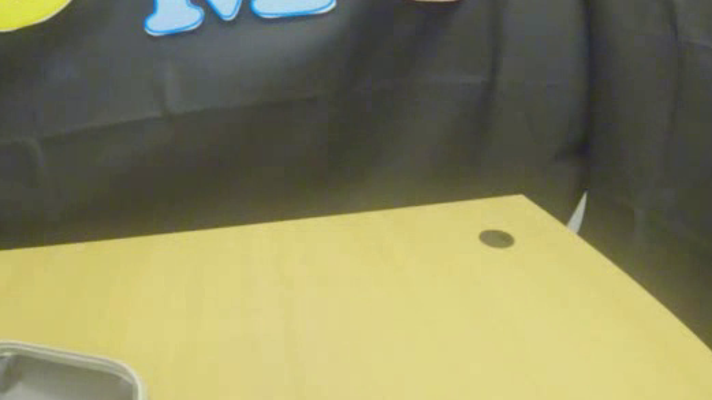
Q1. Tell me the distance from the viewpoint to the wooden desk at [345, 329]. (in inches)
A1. Approximately 18.2 inches.

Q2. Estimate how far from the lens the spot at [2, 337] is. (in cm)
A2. Maybe 38.9 centimeters.

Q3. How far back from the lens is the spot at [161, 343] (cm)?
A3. That's 42.3 centimeters.

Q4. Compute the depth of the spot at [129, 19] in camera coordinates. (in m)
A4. The camera is 0.626 meters from the spot at [129, 19].

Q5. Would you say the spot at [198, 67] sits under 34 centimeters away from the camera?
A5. no

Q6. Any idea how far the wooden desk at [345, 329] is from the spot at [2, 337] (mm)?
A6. I'd say 443 millimeters.

